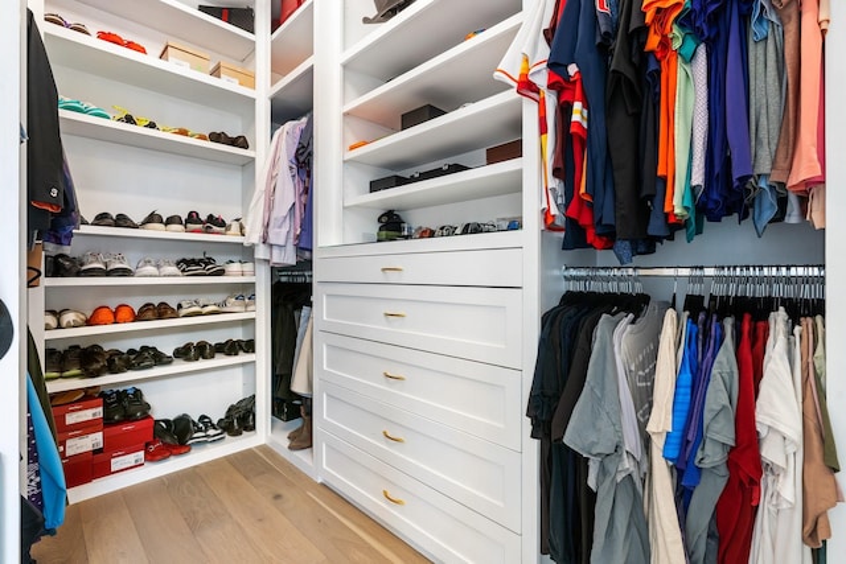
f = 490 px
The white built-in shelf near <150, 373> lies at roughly 2.31 m from the camera.
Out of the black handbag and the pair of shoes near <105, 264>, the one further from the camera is the black handbag.
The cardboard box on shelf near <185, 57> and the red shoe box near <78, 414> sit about 1.74 m from each other.
